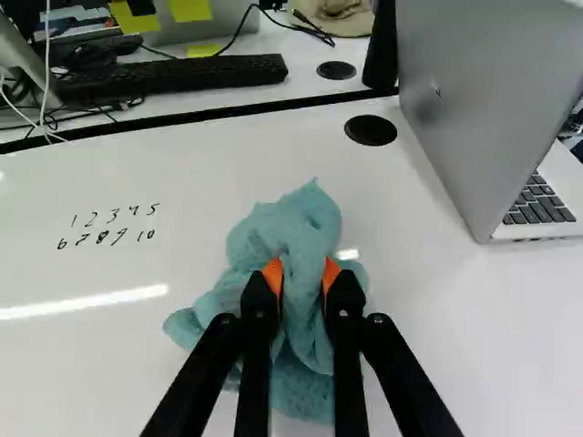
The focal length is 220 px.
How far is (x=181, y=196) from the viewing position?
11.54 inches

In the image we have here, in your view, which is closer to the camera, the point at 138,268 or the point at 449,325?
the point at 449,325

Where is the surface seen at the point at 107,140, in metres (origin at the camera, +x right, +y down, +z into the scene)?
(-0.324, -0.145, 0.358)

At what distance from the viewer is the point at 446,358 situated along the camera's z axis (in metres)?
0.186

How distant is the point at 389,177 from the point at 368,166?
0.118 feet

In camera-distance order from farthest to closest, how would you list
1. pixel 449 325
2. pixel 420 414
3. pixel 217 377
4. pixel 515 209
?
pixel 515 209
pixel 449 325
pixel 217 377
pixel 420 414

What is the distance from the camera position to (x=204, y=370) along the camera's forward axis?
3.78 inches

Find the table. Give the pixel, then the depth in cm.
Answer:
(438, 338), 19.5 cm

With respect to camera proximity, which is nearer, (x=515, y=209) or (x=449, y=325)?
(x=449, y=325)

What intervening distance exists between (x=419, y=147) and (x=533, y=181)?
153 mm

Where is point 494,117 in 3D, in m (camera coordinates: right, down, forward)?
(0.151, -0.085, 0.166)

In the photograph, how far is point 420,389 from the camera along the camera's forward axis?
0.088 meters

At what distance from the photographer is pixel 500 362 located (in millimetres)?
183

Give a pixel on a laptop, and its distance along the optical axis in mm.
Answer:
(493,110), 164 mm

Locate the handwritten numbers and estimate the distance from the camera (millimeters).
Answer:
(103, 236), 258 millimeters

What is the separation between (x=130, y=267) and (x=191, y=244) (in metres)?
0.066

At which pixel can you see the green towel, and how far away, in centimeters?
[293,228], 15.6 centimeters

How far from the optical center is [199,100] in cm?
41.7

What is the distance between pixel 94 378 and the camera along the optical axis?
17.8cm

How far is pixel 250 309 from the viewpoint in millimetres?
120

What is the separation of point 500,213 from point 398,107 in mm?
302
